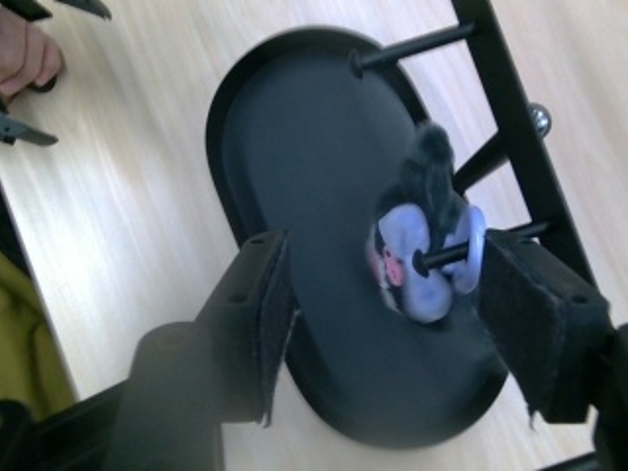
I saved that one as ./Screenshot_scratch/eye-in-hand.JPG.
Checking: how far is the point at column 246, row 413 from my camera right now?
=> 0.08 m
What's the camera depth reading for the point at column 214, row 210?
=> 0.33 m
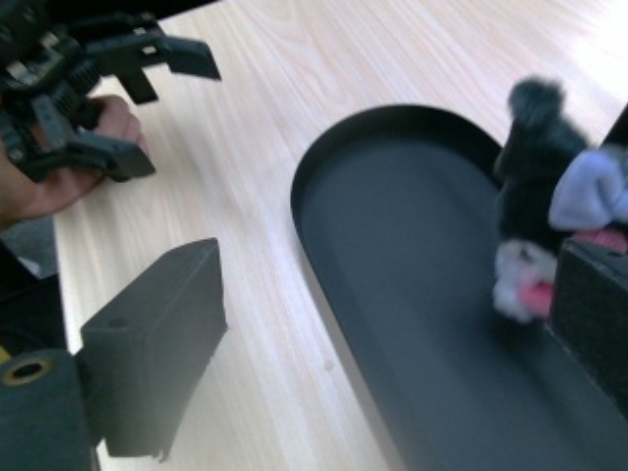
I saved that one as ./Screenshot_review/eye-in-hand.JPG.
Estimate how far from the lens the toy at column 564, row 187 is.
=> 0.14 m
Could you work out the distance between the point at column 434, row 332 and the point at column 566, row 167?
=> 0.15 m
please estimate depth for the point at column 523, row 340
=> 0.25 m
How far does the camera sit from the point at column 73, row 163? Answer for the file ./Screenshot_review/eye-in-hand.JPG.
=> 0.24 m
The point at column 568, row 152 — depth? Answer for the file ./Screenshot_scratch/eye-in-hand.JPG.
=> 0.30 m
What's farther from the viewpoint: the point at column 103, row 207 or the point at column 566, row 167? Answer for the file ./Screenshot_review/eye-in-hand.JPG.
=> the point at column 103, row 207
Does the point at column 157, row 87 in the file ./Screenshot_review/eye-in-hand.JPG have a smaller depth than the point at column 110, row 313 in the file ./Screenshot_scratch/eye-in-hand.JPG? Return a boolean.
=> false
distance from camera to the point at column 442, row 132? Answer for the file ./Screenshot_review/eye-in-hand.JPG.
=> 0.32 m
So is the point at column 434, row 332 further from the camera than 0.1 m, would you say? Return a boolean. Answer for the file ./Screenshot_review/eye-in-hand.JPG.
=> true
